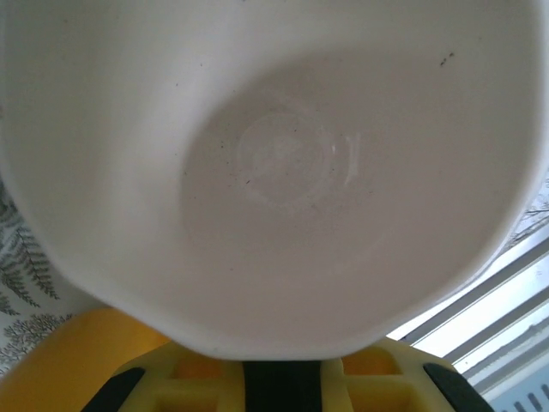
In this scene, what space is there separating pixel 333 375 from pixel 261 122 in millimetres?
98

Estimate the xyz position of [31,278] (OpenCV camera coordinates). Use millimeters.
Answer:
(-143, 42, 192)

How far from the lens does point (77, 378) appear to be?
0.134m

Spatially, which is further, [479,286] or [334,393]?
[479,286]

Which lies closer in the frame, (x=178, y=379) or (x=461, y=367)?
(x=178, y=379)

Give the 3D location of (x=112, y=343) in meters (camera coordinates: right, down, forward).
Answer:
(-0.078, 0.065, 0.157)

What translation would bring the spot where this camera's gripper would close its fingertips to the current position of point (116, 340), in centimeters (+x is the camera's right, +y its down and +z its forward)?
(-8.0, 3.0, 6.7)

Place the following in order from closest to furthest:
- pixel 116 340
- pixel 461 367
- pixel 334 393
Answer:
pixel 334 393 < pixel 116 340 < pixel 461 367

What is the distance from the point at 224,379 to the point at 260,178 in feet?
0.273

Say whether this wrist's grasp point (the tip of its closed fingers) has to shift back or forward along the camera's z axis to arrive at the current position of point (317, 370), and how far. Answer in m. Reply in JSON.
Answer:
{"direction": "back", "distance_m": 0.031}

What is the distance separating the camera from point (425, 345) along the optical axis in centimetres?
21.7

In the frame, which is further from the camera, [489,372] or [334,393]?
[489,372]

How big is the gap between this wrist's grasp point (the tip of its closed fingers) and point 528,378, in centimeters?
23.0

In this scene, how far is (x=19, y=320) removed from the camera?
0.196 meters

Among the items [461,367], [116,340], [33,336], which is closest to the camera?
[116,340]

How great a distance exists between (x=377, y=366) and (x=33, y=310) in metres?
0.211

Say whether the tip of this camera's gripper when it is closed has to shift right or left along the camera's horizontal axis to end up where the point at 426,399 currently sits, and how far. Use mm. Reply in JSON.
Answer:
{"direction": "right", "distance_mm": 22}

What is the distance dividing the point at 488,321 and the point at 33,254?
28.4cm

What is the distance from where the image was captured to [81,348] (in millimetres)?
151

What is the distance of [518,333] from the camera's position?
219mm

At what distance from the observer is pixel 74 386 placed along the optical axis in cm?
13.0

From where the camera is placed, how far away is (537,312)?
0.216 m

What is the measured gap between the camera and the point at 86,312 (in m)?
0.190

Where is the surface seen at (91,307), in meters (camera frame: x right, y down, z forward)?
(-0.111, 0.060, 0.197)

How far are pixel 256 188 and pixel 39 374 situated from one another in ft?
0.384

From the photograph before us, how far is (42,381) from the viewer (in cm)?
13.2
